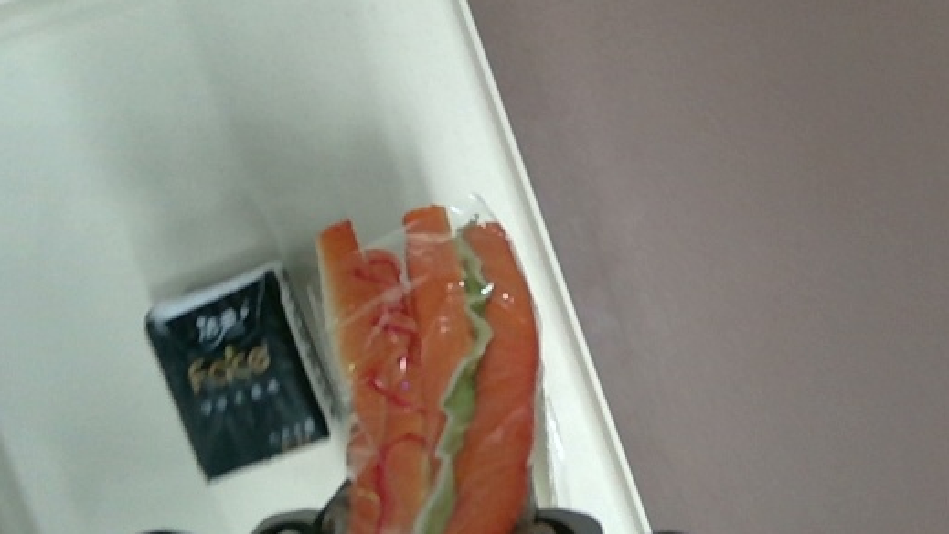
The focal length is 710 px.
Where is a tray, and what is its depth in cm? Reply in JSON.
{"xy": [134, 128], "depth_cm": 29.5}
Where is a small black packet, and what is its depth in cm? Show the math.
Position in the image: (223, 341)
Endpoints: (210, 289), (269, 457)
Size in the image = √((269 − 210)² + (457 − 289)²) = 178 px
Real size ≈ 7.0 cm
Distance from the camera = focal length × real size / size in the image = 710 × 7.0 / 178 = 27.9 cm
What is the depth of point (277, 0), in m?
0.297
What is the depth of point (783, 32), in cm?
31.2
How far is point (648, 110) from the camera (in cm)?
30.9
